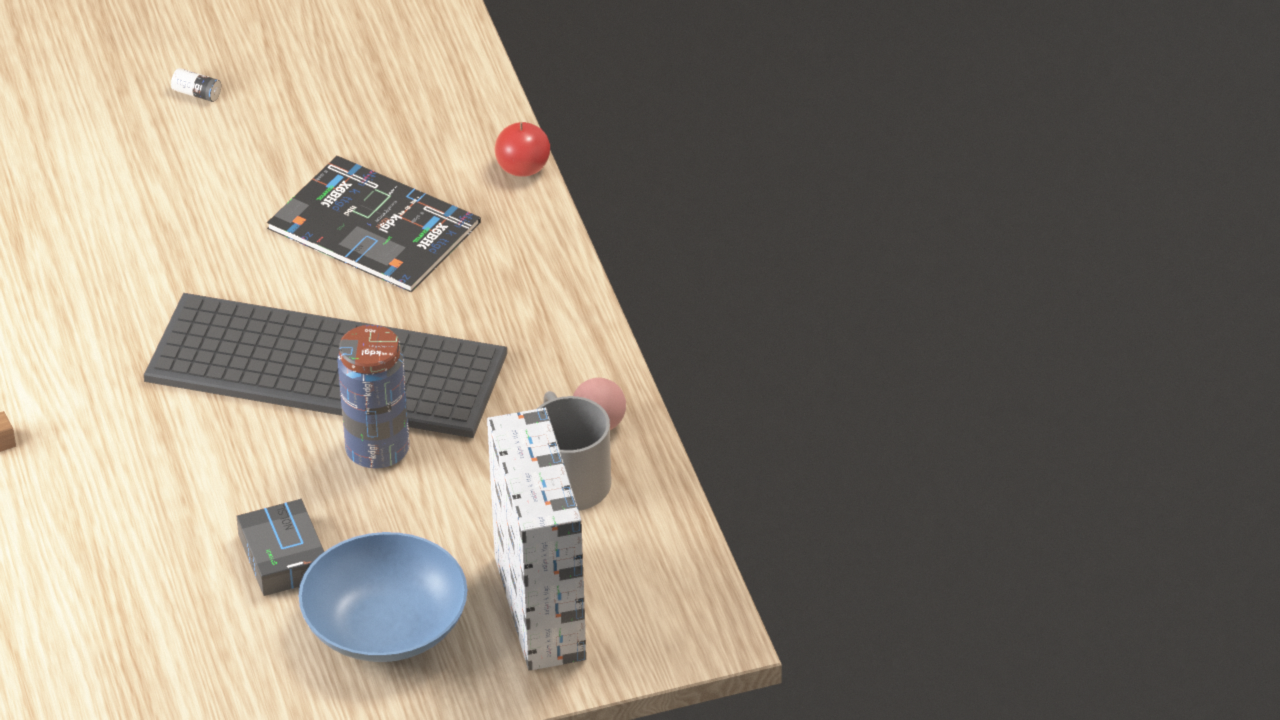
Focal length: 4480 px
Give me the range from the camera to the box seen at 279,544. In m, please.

4.47 m

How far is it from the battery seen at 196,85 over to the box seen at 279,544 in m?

0.73 m

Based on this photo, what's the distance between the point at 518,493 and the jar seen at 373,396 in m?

0.29 m

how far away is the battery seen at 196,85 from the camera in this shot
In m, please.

4.99 m

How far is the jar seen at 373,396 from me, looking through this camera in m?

4.50 m

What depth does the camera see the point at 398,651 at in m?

4.34 m

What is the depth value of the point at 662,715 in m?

5.22 m

